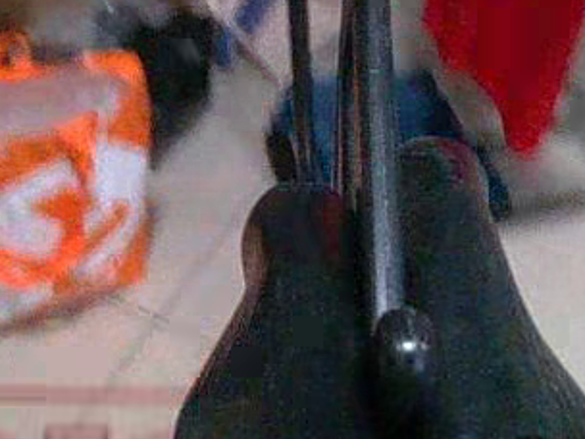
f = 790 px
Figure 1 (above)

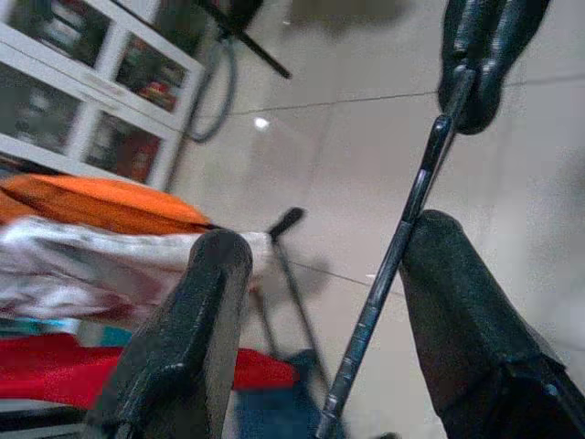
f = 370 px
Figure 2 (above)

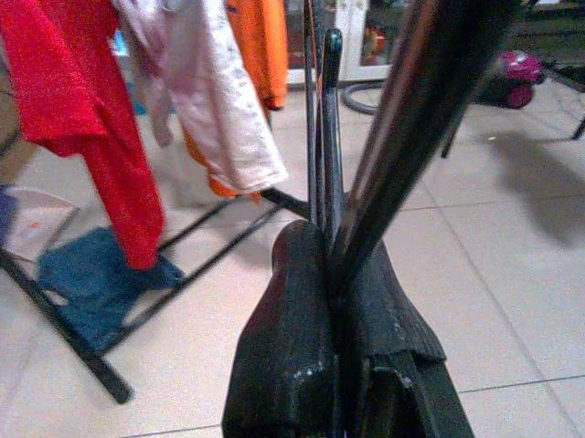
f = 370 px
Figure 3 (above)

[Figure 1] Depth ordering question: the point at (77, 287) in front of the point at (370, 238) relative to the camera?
No

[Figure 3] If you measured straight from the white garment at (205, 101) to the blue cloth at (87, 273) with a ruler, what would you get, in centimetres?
Approx. 53.3 cm

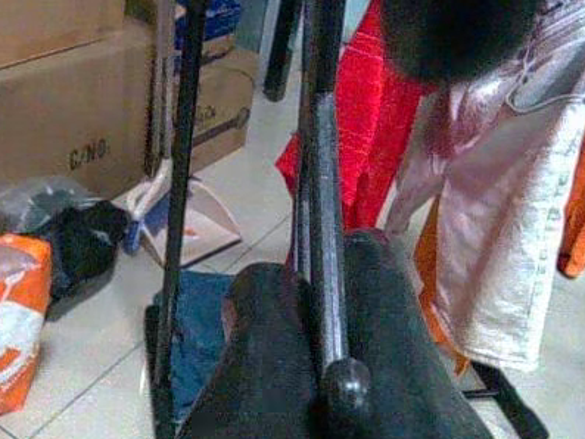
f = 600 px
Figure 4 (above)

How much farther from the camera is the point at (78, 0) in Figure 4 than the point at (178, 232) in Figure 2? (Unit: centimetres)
44.4 cm

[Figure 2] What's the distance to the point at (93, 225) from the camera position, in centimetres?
Approx. 65.6 cm

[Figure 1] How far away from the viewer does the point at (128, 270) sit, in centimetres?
Approx. 99.0 cm

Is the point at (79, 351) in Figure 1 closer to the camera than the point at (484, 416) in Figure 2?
No

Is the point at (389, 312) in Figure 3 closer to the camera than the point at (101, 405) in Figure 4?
Yes

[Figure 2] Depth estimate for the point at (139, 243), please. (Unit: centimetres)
Approx. 61.4 cm

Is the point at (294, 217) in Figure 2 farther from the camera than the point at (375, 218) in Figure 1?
Yes

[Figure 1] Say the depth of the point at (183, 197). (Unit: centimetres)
Approx. 112.5 cm

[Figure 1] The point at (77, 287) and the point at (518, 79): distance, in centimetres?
Approx. 57.0 cm

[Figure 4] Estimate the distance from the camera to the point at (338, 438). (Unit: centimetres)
Approx. 6.1 cm

